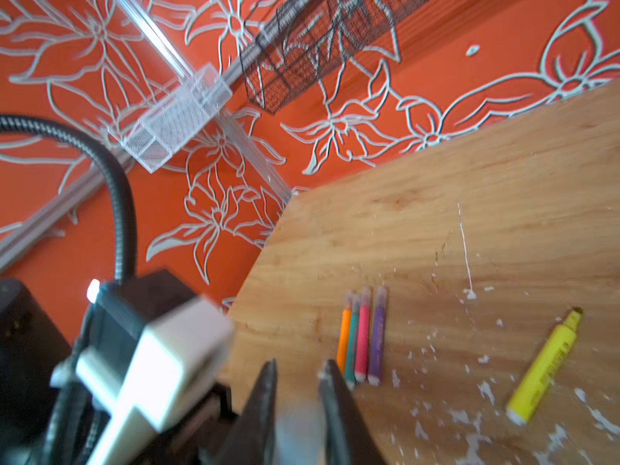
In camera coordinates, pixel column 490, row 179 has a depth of 17.5 inches.
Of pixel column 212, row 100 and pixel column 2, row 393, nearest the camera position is pixel column 2, row 393.
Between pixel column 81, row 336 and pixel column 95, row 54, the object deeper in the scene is pixel column 95, row 54.
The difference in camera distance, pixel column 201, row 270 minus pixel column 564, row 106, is 10.2 inches.
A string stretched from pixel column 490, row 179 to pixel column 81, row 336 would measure 21.1 inches.
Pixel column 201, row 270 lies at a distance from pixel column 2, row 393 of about 24.0 inches.
